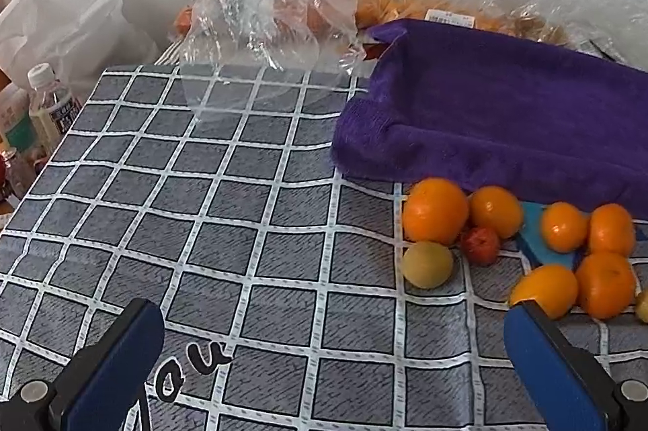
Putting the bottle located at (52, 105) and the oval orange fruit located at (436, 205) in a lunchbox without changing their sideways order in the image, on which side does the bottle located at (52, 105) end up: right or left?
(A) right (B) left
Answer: (B) left
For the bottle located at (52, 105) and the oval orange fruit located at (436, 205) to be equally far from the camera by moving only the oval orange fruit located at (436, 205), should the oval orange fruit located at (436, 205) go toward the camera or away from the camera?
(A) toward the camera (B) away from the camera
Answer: (B) away from the camera
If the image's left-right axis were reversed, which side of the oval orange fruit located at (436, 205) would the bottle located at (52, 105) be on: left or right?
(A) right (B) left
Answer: (A) right
